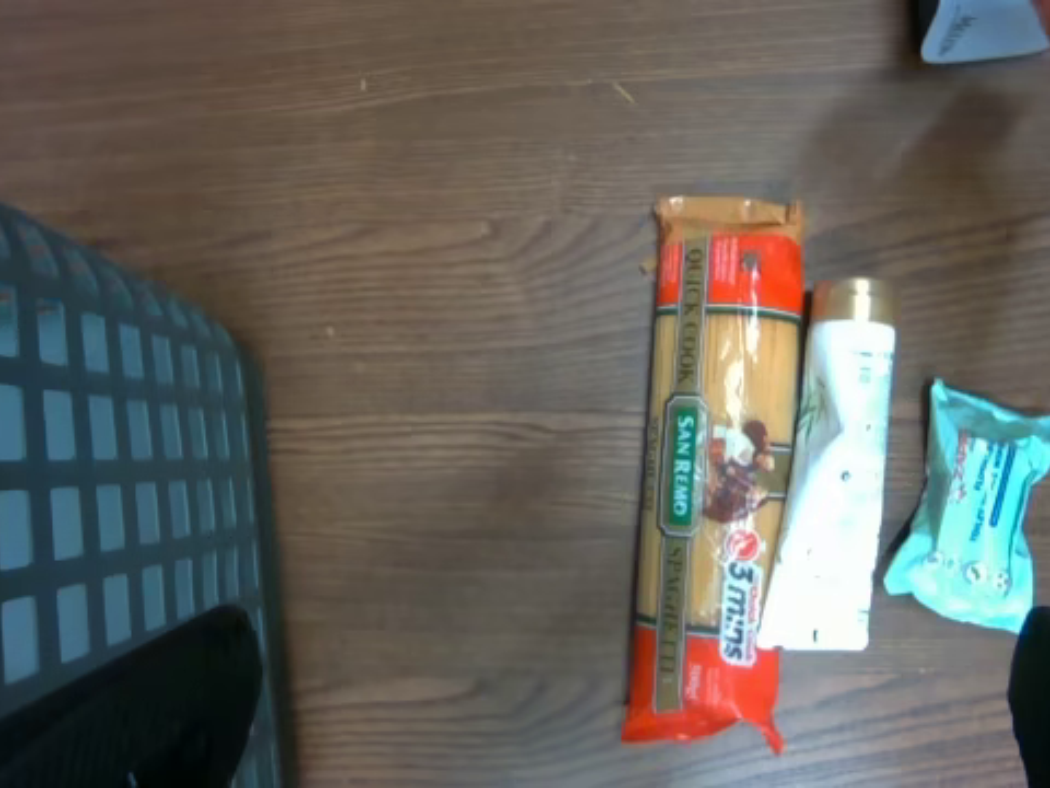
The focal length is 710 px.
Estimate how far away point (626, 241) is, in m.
0.451
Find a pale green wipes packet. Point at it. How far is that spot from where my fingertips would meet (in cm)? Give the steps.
Where the fingertips would meet: at (616, 647), depth ≈ 9.5 cm
Pale green wipes packet: at (963, 565), depth ≈ 39.5 cm
Forward = object depth - fingertip depth = 39.5 - 9.5 = 30.0 cm
Right of the fingertips ≈ 19.1 cm
Down from the fingertips ≈ 6.1 cm
Distance = √(forward² + right² + down²) = √(30.0² + 19.1² + 6.1²) = 36.1 cm
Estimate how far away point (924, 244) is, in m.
0.440
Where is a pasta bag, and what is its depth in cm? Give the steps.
Pixel: (720, 425)
Edges: (703, 736), (735, 199)
Span in the image = √((735 - 703)² + (736 - 199)²) = 538 px
True span ≈ 31.1 cm
Distance from the camera = focal length · true span / span in the image = 710 · 31.1 / 538 = 41.0 cm
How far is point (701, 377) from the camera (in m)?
0.408
